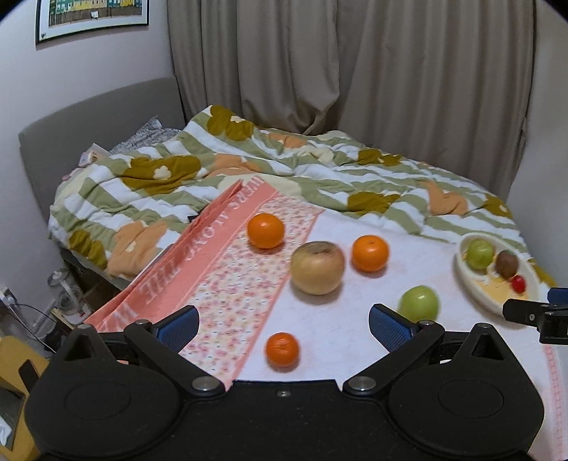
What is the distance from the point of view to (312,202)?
874 millimetres

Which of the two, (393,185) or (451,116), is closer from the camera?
(393,185)

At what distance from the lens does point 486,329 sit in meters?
0.078

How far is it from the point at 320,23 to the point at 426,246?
49.19 inches

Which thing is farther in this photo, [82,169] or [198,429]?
[82,169]

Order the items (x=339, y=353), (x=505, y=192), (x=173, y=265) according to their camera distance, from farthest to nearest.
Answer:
(x=505, y=192) > (x=173, y=265) > (x=339, y=353)

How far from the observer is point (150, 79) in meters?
1.181

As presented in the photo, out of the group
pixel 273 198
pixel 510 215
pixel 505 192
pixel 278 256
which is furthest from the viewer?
pixel 505 192

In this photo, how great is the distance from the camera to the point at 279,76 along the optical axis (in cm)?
123.1

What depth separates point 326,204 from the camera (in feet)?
2.842

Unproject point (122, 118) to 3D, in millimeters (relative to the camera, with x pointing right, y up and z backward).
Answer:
(-841, 671, -1071)

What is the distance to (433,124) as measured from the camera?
1183 mm

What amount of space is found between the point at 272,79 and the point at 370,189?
2.790 ft

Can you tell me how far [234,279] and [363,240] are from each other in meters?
0.194

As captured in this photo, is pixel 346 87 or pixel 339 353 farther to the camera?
pixel 346 87

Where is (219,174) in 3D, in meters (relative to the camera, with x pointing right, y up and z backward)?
(-0.240, 0.270, -0.945)

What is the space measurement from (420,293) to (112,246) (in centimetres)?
84.4

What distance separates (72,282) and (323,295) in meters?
1.200

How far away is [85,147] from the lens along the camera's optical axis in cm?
88.8

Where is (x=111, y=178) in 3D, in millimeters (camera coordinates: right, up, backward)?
(-650, 258, -818)

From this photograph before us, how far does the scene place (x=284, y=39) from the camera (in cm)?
110.2

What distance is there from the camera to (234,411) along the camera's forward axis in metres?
0.052

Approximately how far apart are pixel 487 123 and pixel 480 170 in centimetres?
30.2
